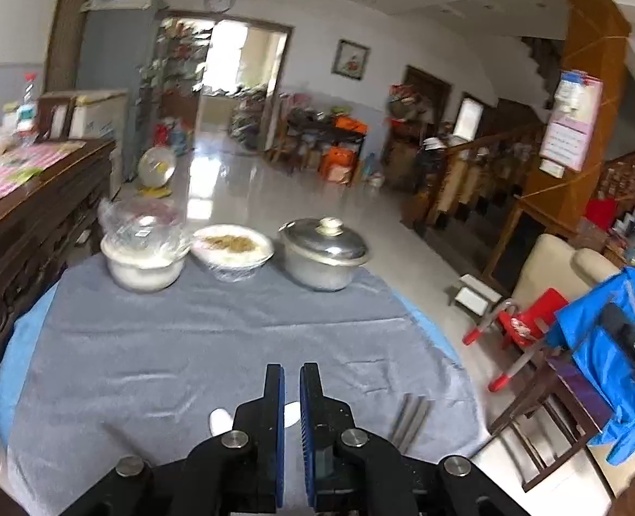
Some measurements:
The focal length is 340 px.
Camera-to-surface at x=336, y=69 range (meters)? Digits only.
=> 4.36
What's the length of the vector from the surface at x=336, y=69 to the surface at x=320, y=102 (meters)? Digits only.
=> 0.58
How much distance separates the camera from the surface at x=222, y=424 (meters)? Digits only.
=> 0.38
closer to camera: the surface at x=513, y=85 or the surface at x=201, y=399?
=> surface at x=201, y=399
How far does the camera sit from the surface at x=540, y=110 (meters)? Digits only.
=> 4.27
Give the depth of the surface at x=512, y=96 relative to the camera. Measure in meters. Digits only.
=> 4.77
Depth to the surface at x=320, y=102, please. Measure in meters. Digits only.
=> 4.55
Tell me how far it is between the surface at x=512, y=96 and the surface at x=201, y=399. Measure in meters. Digits only.
=> 6.51
